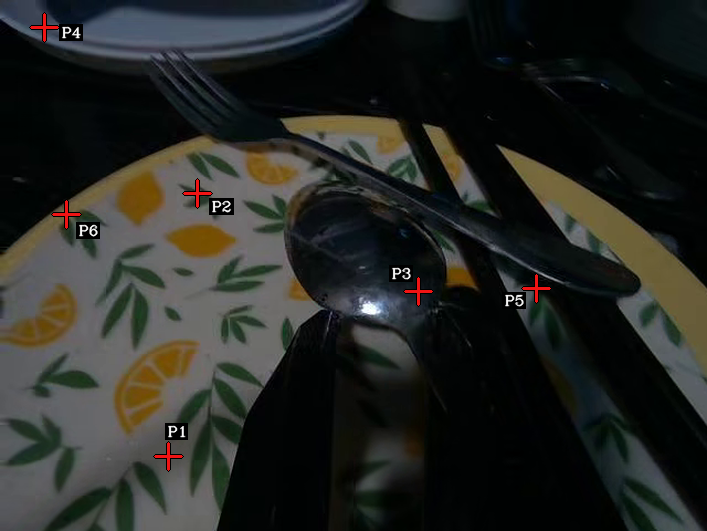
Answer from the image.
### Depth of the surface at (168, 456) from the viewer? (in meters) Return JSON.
{"estimate_m": 0.101}

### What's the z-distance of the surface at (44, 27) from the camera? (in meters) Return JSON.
{"estimate_m": 0.207}

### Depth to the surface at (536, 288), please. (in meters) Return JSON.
{"estimate_m": 0.130}

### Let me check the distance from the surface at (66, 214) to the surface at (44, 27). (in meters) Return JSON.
{"estimate_m": 0.133}

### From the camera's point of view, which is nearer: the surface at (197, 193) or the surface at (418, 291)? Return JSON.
{"estimate": "surface at (418, 291)"}

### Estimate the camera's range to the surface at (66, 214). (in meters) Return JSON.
{"estimate_m": 0.132}

